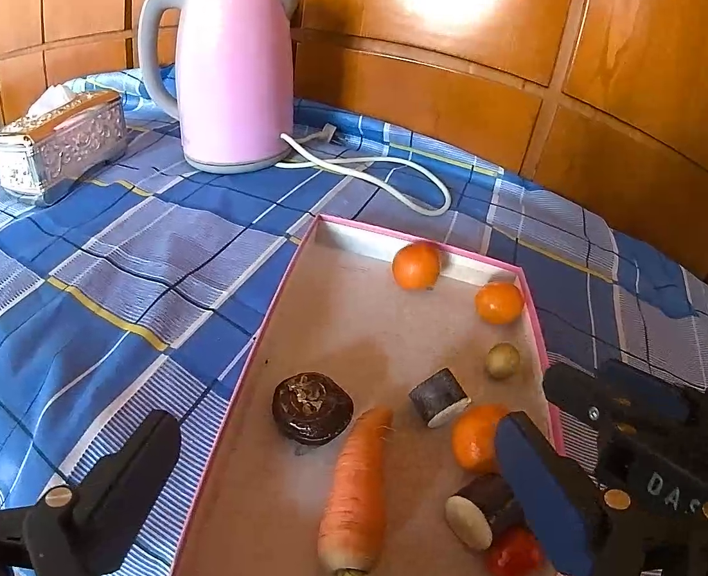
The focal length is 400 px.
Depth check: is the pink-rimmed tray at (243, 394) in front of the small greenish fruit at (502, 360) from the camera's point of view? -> Yes
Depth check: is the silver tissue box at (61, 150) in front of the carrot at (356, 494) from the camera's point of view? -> No
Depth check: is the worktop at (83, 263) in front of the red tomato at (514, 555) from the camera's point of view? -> No
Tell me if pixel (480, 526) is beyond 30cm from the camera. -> No
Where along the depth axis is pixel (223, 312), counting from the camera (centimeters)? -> Roughly 27.3cm.
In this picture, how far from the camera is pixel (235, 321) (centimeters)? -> That's 27.0cm.
